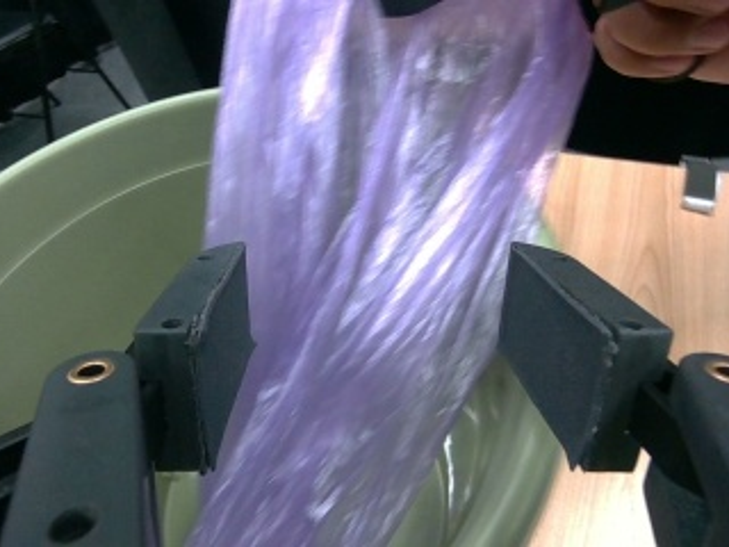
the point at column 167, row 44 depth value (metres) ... 1.290
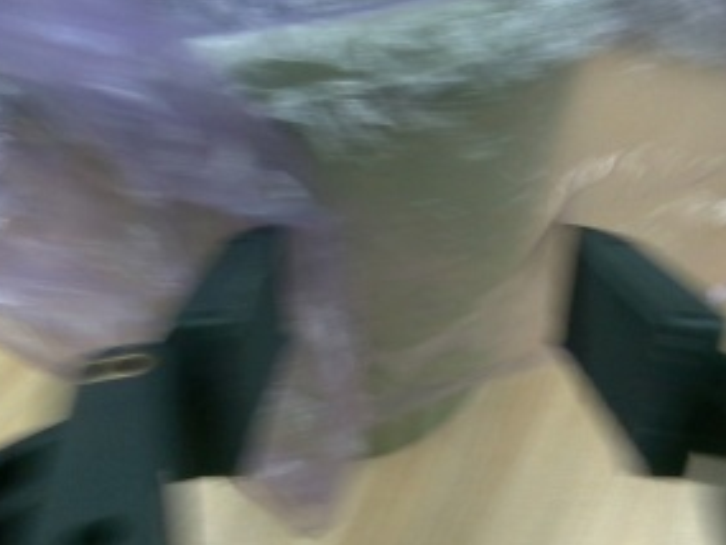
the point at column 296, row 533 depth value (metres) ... 0.226
